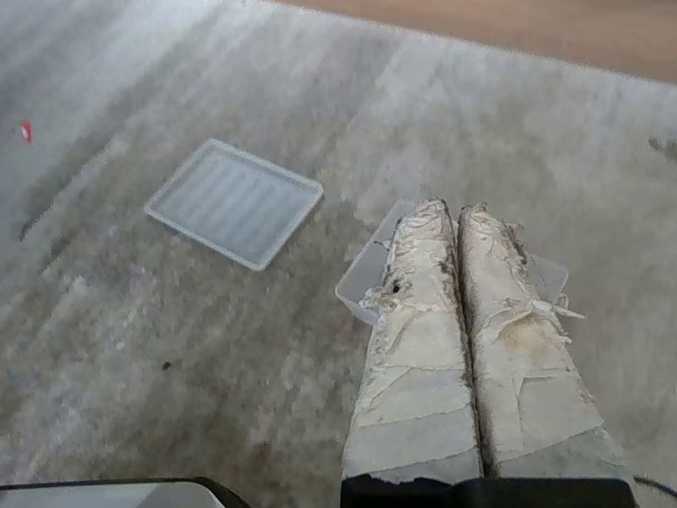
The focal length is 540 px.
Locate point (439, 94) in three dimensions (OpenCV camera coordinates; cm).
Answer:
(18.8, -29.6, 98.1)

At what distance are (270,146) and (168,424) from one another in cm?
49.9

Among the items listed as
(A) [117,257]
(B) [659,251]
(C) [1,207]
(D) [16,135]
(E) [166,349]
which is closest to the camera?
(B) [659,251]

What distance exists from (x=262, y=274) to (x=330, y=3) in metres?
0.696

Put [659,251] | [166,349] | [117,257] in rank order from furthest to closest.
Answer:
1. [117,257]
2. [166,349]
3. [659,251]

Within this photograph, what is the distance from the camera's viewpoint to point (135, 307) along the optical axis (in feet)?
2.861

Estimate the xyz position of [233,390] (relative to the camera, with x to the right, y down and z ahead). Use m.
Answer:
(-0.142, 0.188, 0.764)

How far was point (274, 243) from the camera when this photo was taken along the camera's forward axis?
34.50 inches

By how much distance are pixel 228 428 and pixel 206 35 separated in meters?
0.871

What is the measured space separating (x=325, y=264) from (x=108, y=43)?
0.820 metres

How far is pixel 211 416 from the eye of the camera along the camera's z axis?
75.1 centimetres

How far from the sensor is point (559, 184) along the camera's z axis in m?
0.822

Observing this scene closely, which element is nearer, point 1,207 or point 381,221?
point 381,221

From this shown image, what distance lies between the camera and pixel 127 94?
1.162m

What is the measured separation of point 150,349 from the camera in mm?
828

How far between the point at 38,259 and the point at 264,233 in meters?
0.393

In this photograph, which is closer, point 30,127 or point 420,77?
point 420,77

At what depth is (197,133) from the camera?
3.455 feet

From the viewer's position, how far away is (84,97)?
3.895 feet

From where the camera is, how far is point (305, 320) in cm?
79.4

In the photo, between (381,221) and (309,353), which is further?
(381,221)

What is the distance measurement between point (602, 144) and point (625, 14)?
36.2cm

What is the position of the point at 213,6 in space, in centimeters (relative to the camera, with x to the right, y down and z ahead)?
(-28.3, -57.2, 128.2)
